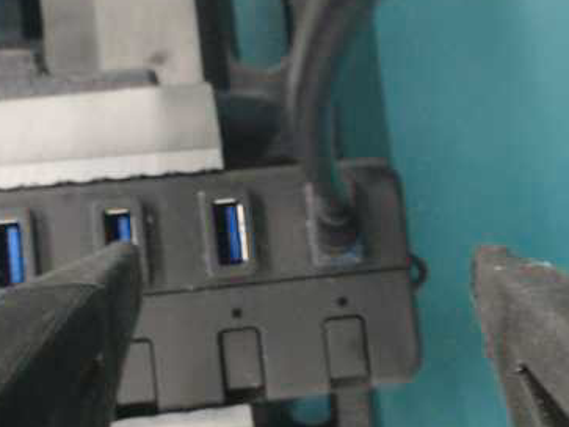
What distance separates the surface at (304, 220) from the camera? 19.9 centimetres
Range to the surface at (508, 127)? 26.4 centimetres
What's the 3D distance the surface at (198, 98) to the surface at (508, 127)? 9.8 centimetres
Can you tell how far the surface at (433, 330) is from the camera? 25.5 centimetres
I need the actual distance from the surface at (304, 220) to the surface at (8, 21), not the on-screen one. 10.0 centimetres
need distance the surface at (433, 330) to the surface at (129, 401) 9.3 centimetres
